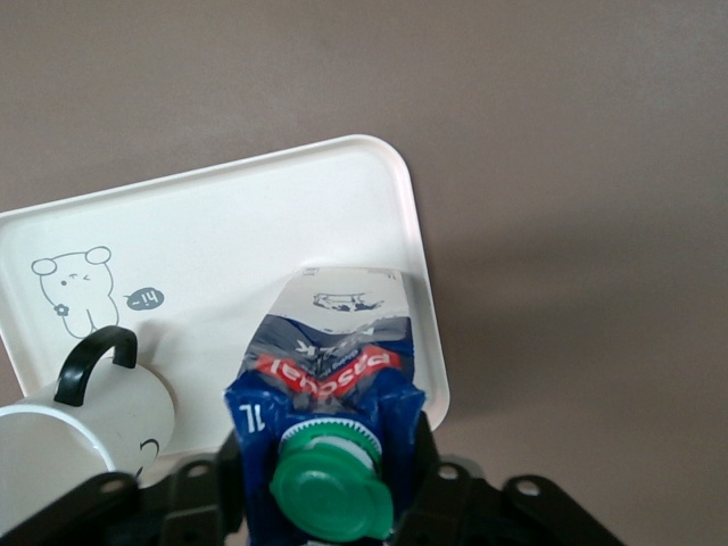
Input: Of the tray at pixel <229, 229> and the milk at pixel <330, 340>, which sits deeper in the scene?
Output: The tray
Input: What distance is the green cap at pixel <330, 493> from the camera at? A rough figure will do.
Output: 11 cm
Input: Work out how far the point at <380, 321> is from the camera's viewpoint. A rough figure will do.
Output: 17 cm
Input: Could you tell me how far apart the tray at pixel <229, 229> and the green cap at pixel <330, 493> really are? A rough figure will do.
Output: 23 cm
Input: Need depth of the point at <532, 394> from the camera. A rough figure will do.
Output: 32 cm
